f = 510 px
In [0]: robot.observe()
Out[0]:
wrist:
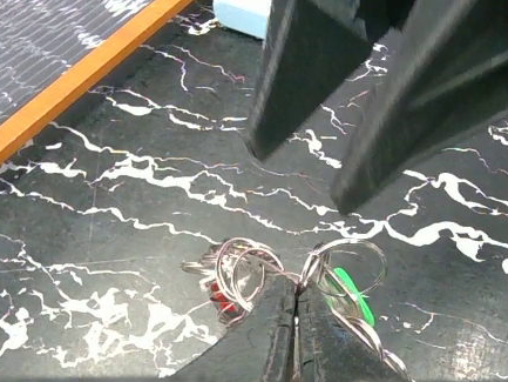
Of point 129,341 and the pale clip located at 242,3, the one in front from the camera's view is point 129,341.
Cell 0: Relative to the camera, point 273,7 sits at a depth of 16.7 cm.
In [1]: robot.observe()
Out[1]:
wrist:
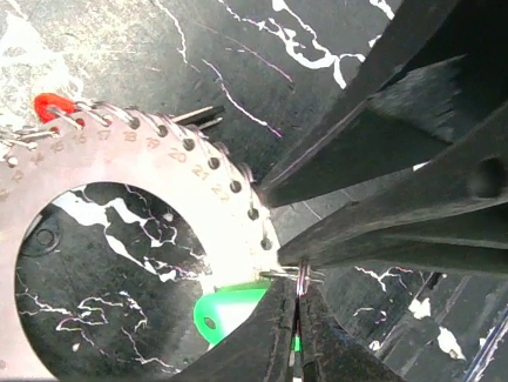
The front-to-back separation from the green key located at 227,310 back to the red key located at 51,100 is 5.1 cm.
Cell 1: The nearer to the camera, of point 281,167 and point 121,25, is point 281,167.
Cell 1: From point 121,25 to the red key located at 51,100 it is 4.8 cm.
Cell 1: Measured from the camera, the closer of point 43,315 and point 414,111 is point 414,111.
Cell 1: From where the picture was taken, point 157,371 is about 24.6 cm away.
